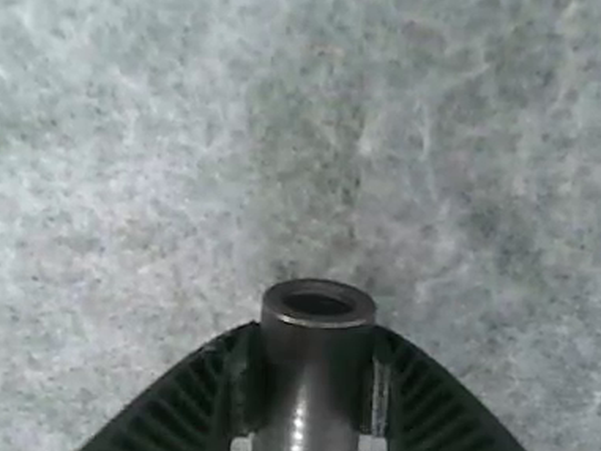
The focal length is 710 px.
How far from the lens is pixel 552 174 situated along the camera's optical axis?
122 millimetres

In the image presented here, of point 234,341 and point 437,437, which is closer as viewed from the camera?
point 437,437

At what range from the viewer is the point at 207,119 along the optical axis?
4.96 inches

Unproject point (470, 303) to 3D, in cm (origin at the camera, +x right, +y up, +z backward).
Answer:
(3.2, -1.5, -13.2)

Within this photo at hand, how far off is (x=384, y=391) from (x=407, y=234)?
30 mm

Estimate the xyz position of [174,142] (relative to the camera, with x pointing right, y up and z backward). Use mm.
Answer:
(-22, 15, -128)

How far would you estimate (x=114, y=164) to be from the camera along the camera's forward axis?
0.131 meters

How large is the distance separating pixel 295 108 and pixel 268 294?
0.032 meters

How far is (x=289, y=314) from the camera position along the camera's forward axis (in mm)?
112

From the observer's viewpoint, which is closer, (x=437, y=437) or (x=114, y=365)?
(x=437, y=437)

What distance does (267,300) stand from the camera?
0.385ft

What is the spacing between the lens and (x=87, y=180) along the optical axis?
133mm

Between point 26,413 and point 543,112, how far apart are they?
0.118 metres

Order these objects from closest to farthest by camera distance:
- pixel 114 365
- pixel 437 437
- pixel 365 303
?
pixel 437 437
pixel 365 303
pixel 114 365

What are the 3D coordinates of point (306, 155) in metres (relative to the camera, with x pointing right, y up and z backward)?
(0.001, 0.012, -0.126)

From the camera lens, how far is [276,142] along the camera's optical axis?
0.413 ft

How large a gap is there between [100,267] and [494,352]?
7.7 centimetres

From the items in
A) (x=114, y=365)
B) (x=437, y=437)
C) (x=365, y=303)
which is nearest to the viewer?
(x=437, y=437)

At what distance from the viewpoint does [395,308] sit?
0.134 m

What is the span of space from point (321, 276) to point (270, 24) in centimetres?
4.6

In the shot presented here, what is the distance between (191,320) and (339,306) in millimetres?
35

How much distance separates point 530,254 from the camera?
0.128m

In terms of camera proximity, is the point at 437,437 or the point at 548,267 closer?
the point at 437,437
